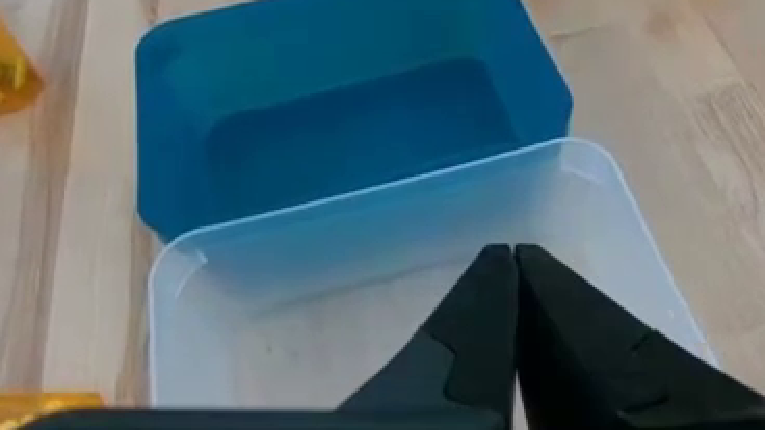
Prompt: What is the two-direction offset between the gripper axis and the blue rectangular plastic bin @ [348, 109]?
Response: left by 6.5 centimetres; down by 5.3 centimetres

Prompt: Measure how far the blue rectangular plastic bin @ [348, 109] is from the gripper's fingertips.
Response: about 28.0 centimetres

